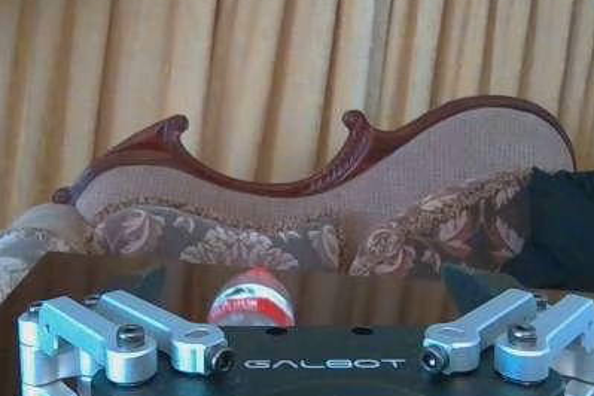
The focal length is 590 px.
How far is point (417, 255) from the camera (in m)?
1.617
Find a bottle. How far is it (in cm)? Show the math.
Pixel: (250, 299)
Endpoints: (215, 297), (289, 297)
Size in pixels = 289 - 215 = 74 px
Real size: about 5.5 cm
Depth = focal length * real size / size in pixels = 590 * 5.5 / 74 = 43.9 cm
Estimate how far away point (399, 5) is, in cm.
242.4
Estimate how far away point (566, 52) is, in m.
2.531
